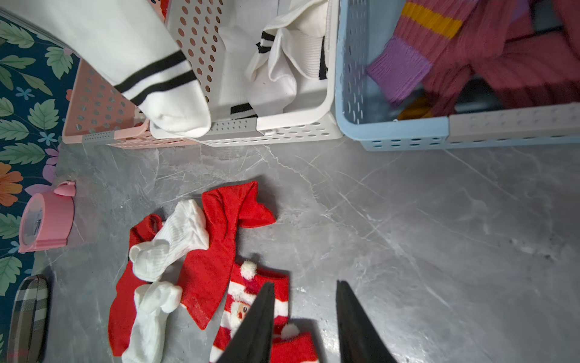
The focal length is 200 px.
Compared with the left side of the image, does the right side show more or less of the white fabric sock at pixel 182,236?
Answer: less
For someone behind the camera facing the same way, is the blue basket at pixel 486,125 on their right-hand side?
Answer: yes
